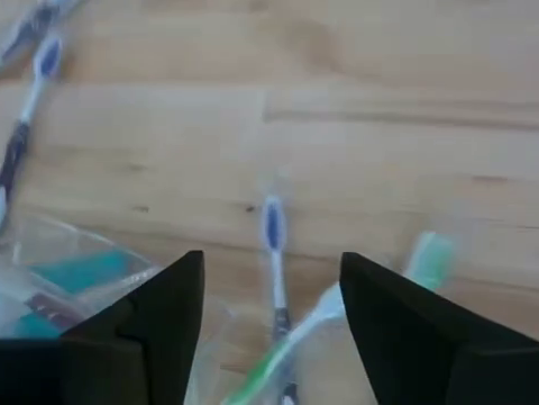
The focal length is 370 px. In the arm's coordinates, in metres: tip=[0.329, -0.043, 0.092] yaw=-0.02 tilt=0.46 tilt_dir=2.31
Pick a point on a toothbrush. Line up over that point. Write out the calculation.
Toothbrush: at (49, 54)
Spot straight below the gripper: (316, 232)
Offset right in the image ≈ -0.174 m
Offset up in the image ≈ 0.115 m
Image right, in the arm's axes = (cos(yaw), sin(yaw)) = (cos(-0.02), sin(-0.02)) = (1.000, -0.020)
Image up, in the arm's axes = (-sin(yaw), cos(yaw)) = (0.020, 1.000)
Move = offset right × image right + offset up × image up = -0.174 × (1.000, -0.020) + 0.115 × (0.020, 1.000) = (-0.172, 0.118) m
Target = tip + move = (0.329, -0.043) + (-0.172, 0.118) = (0.157, 0.075) m
Distance to move = √((-0.172)² + 0.118²) = 0.209 m
Lined up before moving (within 0.02 m)? 0.209 ≥ 0.02, so no
